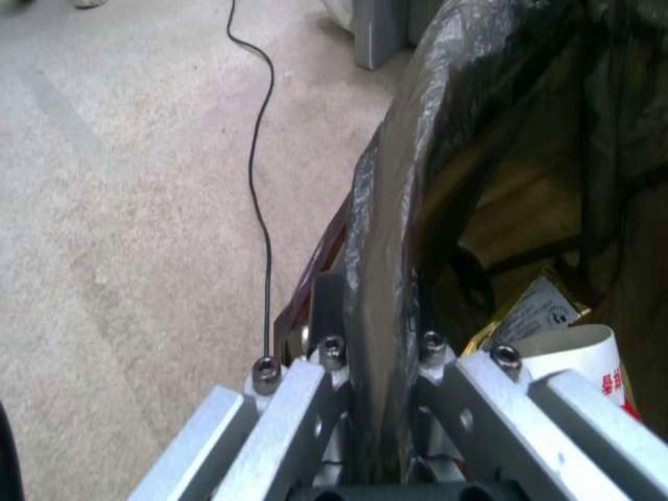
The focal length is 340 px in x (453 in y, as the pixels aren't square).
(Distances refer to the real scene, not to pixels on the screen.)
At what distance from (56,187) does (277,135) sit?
15.77 inches

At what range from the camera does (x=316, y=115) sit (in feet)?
2.350

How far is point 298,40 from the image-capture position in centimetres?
90.1

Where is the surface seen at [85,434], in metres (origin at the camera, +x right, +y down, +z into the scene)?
(-0.280, 0.156, 0.384)

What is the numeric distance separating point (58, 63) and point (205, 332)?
0.786 meters

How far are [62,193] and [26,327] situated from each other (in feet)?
0.714

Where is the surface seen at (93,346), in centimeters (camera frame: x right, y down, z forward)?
(-31.2, 9.3, 44.2)

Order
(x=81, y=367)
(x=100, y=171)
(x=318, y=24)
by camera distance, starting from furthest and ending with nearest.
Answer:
(x=318, y=24) > (x=100, y=171) > (x=81, y=367)

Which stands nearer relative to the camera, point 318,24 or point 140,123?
point 140,123

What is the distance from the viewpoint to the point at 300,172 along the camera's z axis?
0.621 meters

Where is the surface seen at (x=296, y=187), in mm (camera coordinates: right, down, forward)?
(-65, -84, 600)

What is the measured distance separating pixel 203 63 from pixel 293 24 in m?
0.269

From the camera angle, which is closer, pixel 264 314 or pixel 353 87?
pixel 264 314

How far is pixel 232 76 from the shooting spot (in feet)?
2.646

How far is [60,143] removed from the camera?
675 millimetres

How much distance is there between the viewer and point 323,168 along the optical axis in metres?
0.628

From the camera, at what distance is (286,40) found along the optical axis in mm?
902

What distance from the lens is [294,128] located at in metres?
0.693

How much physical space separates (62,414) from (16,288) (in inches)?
7.80

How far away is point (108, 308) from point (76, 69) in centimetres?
62.7

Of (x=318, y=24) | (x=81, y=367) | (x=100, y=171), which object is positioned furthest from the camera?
(x=318, y=24)

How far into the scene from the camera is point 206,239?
53.8 centimetres

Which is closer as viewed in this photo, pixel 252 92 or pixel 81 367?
pixel 81 367
